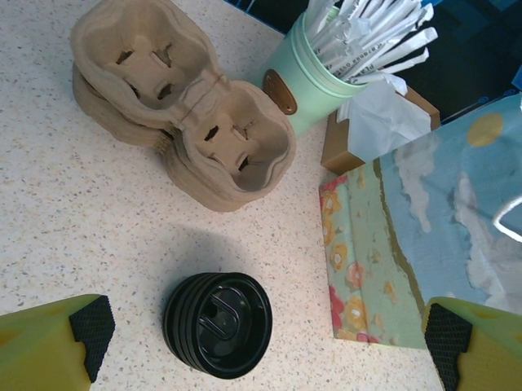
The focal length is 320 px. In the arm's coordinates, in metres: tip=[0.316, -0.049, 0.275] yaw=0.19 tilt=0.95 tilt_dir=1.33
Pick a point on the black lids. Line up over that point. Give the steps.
Black lids: at (216, 323)
Where the gripper would land: (129, 311)
Offset right in the image ≈ 0.071 m
Offset up in the image ≈ -0.008 m
Image right, in the arm's axes = (cos(yaw), sin(yaw)) = (cos(0.19), sin(0.19)) = (0.982, 0.189)
Image up, in the arm's axes = (-sin(yaw), cos(yaw)) = (-0.189, 0.982)
Move = offset right × image right + offset up × image up = 0.071 × (0.982, 0.189) + (-0.008) × (-0.189, 0.982) = (0.071, 0.006) m
New position = tip + move = (0.316, -0.049) + (0.071, 0.006) = (0.387, -0.043) m
Distance to move = √(0.071² + 0.006²) = 0.071 m
Already lined up (within 0.02 m)? 0.071 ≥ 0.02, so no
